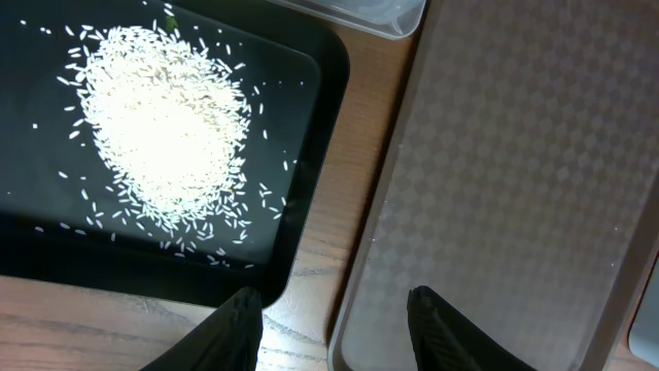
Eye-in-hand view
Q: Which way should the end effector shift to line up with the black tray @ <291, 51>, left or right? Answer in a sentence.
A: In the photo, the black tray @ <291, 51> is found to the left of the gripper.
Q: Do I correct left or right to get aligned with the brown tray @ <513, 216>? Answer in a sentence.
A: Measured against the claw, the brown tray @ <513, 216> lies right.
Q: Would moving the gripper 27 centimetres in its pointing direction leave it still before the brown tray @ <513, 216>?
A: No.
Q: If the gripper moves 30 centimetres in the direction it points, is it still short of the black tray @ <291, 51>, or not?
A: No.
